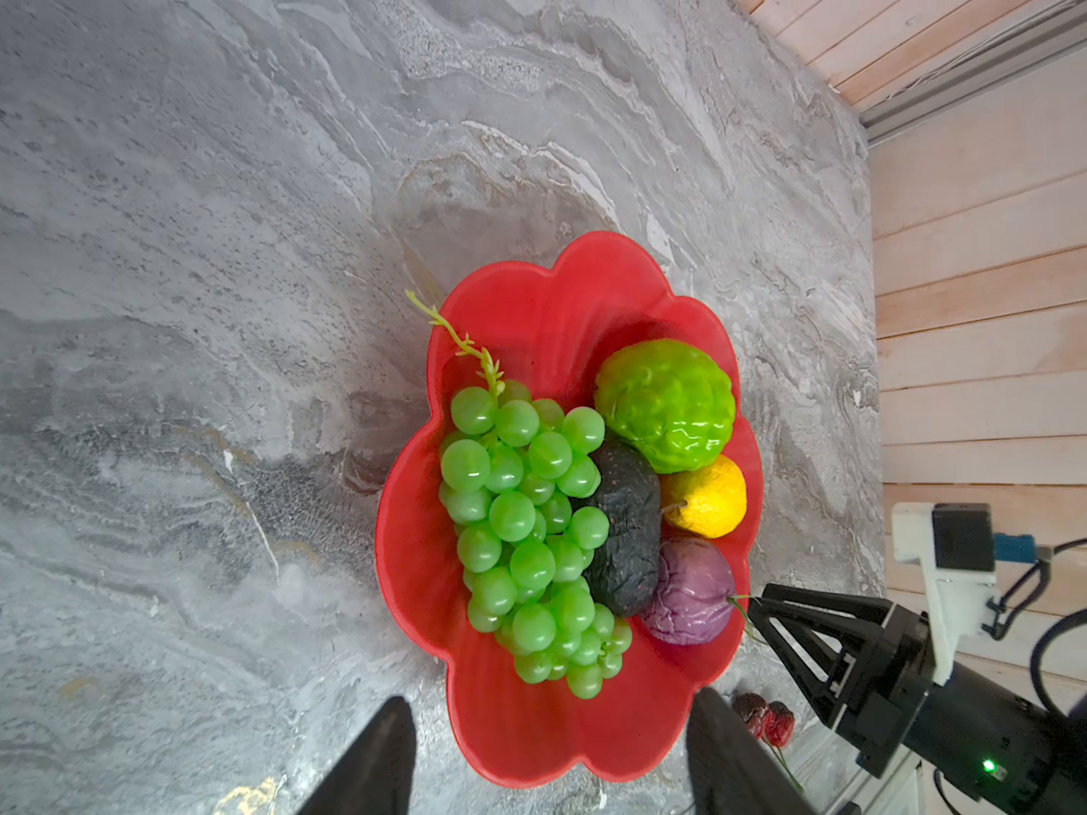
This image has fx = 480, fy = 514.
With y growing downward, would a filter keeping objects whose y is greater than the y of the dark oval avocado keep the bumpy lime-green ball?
No
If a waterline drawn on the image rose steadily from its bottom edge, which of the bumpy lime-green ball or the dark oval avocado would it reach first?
The dark oval avocado
